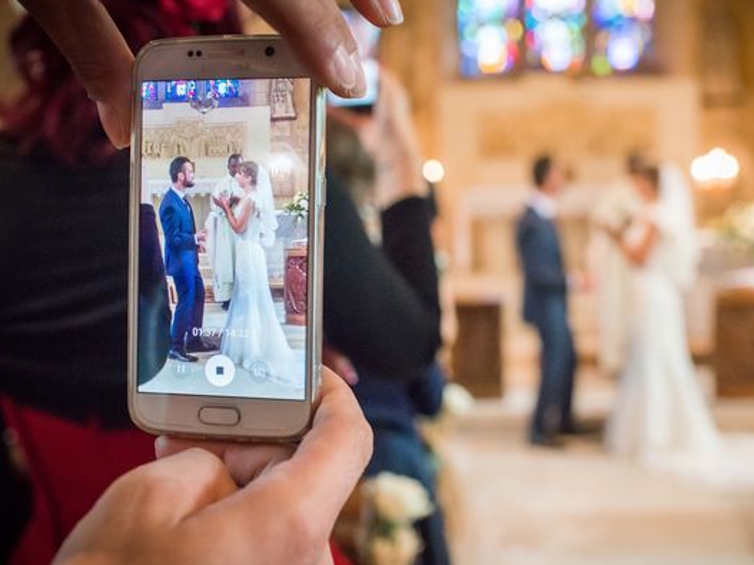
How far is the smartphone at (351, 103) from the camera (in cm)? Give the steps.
Edge pixels: (329, 106), (378, 62)
Actual span across the line of sight ≈ 6.3 cm
Apparent span = √((378 − 329)² + (106 − 62)²) = 66 px
Focal length ≈ 840 px
Distance from the camera = focal length × actual span ÷ apparent span = 840 × 6.3 ÷ 66 = 80.2 cm
